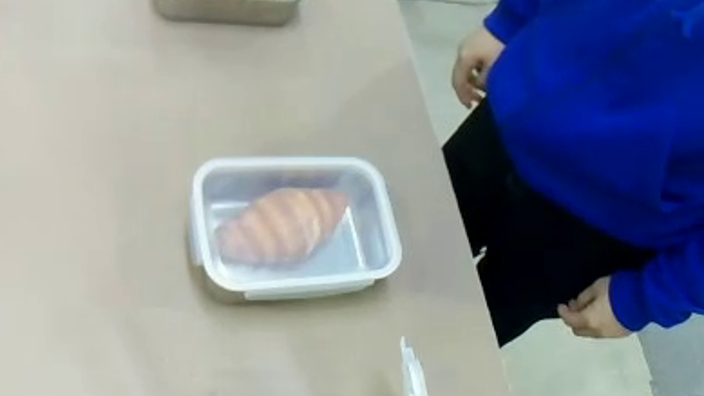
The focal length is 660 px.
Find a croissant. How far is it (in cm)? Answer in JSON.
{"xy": [290, 221], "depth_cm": 61.3}
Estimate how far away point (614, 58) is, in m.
0.626
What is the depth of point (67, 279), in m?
0.536
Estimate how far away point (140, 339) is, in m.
0.543
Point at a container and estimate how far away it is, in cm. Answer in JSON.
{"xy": [362, 252], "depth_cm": 66.4}
